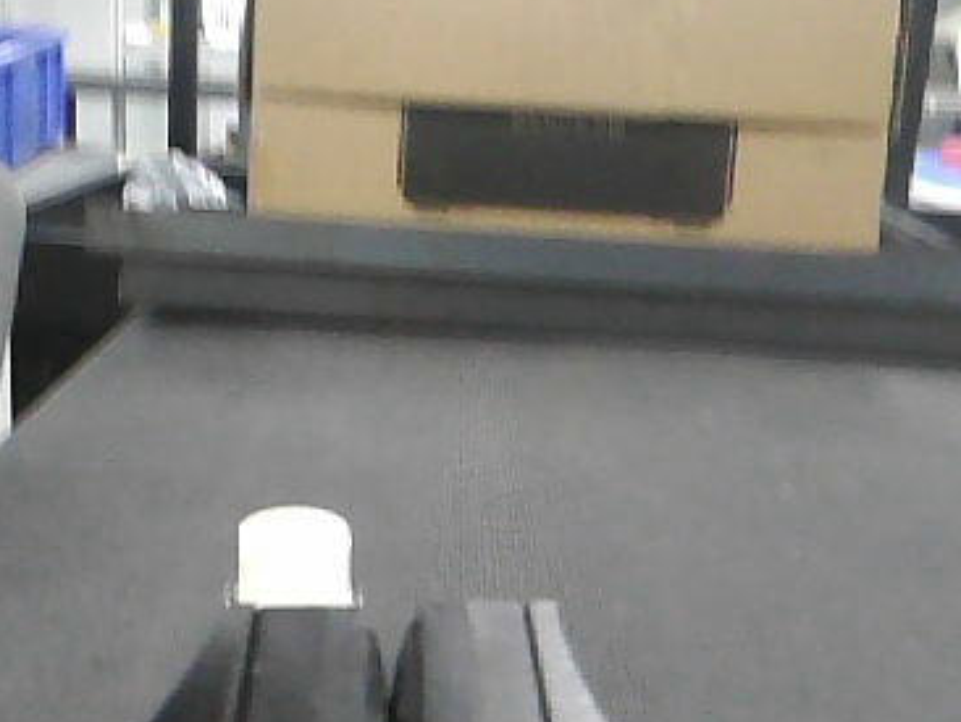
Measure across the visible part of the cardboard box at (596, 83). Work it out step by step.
Physical size ≈ 46.5 cm
Edges: (257, 71), (892, 95)
Apparent size = √((892 - 257)² + (95 - 71)²) = 635 px
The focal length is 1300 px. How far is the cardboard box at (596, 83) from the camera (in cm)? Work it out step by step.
Depth = focal length × physical size / apparent size = 1300 × 46.5 / 635 = 95.2 cm
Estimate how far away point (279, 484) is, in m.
0.668
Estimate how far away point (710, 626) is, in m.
0.534
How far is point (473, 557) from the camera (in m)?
0.589
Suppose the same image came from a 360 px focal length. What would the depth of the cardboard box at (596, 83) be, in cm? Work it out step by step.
Depth = focal length × physical size / apparent size = 360 × 46.5 / 635 = 26.4 cm
